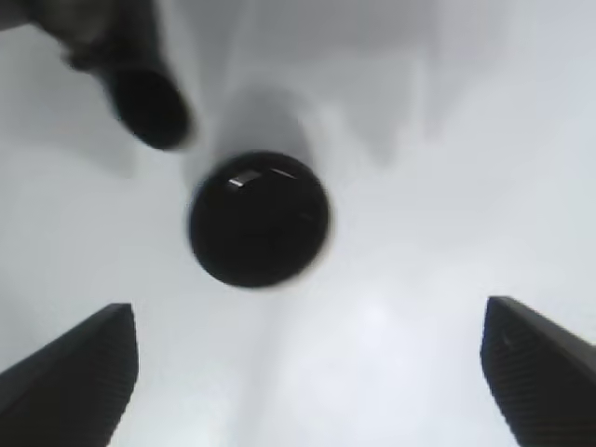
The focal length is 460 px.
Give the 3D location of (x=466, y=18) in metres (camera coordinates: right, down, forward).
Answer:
(0.082, -0.092, 0.229)

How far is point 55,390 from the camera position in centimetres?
8.5

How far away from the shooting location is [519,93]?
0.240m

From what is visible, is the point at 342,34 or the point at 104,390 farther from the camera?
the point at 342,34

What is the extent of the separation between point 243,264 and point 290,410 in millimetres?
100

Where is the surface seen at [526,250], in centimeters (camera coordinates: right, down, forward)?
(12.6, 2.4, 26.0)

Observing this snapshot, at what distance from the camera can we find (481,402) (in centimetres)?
27.9

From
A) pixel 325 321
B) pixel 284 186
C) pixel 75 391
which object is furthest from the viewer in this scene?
pixel 325 321

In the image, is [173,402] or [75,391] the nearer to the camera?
[75,391]

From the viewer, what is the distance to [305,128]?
0.766 feet

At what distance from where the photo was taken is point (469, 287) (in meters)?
0.262

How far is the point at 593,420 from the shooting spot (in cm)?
7.9

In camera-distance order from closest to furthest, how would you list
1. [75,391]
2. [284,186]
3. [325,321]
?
1. [75,391]
2. [284,186]
3. [325,321]

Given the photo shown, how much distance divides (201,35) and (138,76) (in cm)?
3.8

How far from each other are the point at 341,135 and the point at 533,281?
0.138m

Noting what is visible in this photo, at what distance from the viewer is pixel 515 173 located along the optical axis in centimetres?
25.0

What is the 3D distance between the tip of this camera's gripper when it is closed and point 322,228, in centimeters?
11.1

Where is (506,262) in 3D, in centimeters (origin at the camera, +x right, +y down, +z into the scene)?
(11.5, 3.0, 26.1)

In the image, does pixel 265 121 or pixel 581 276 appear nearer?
pixel 265 121

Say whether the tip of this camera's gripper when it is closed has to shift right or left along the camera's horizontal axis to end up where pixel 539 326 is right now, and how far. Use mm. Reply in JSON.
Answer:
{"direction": "right", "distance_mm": 50}

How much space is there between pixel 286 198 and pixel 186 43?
8.6 centimetres

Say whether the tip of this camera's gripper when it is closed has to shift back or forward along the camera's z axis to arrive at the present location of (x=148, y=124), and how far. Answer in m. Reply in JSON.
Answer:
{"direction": "forward", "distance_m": 0.089}

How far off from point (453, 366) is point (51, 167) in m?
0.240

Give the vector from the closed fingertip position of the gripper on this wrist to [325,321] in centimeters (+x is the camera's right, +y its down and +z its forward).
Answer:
(1.5, 3.2, 13.8)

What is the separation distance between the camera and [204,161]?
9.12 inches

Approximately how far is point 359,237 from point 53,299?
16.1 cm

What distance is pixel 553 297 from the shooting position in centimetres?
26.8
